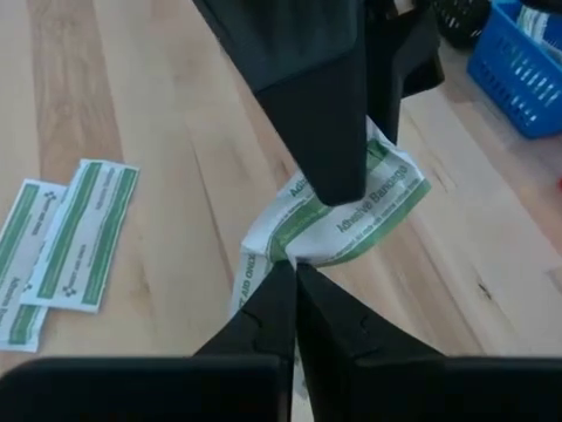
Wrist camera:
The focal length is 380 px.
Q: If an object at the centre and the green-striped white packet at <66, 285> were listed from right to left, would the green-striped white packet at <66, 285> be listed before or after the centre object? Format: JSON
A: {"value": "after"}
Q: In a depth map from this camera where larger values mean farther, would the green-striped white packet at <66, 285> have a smaller value than the green-and-white packet at <313, 233>? Format: JSON
A: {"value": "no"}
Q: To shift the view from the green-and-white packet at <313, 233> toward the green-striped white packet at <66, 285>, should the camera pan right or left? Format: JSON
A: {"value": "left"}
Q: Would pulling the green-and-white packet at <313, 233> toward the pale-green strip at <16, 220> mean dragging it to the right in the image? Format: JSON
A: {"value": "no"}
